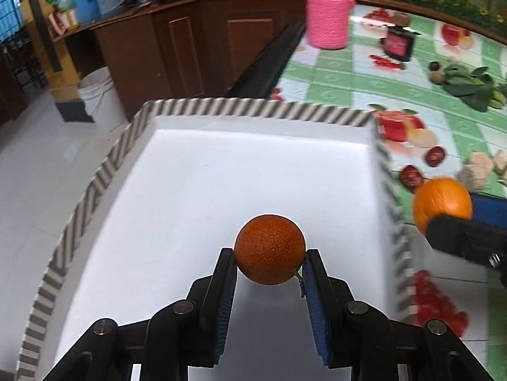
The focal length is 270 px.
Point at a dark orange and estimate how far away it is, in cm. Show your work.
Location: (269, 249)
Endpoints: (234, 246), (306, 253)
Size in the image = √((306 - 234)² + (253 - 246)²) = 72 px
Physical size ≈ 3.1 cm
Depth = focal length × physical size / size in the image = 270 × 3.1 / 72 = 11.6 cm
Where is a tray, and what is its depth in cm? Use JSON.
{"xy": [254, 113], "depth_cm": 24.4}
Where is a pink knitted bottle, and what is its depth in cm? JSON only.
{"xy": [328, 6], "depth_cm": 36.1}
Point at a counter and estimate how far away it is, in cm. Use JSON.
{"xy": [468, 126], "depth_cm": 28.8}
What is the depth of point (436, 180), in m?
0.119
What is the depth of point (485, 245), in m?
0.084
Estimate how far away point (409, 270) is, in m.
0.137
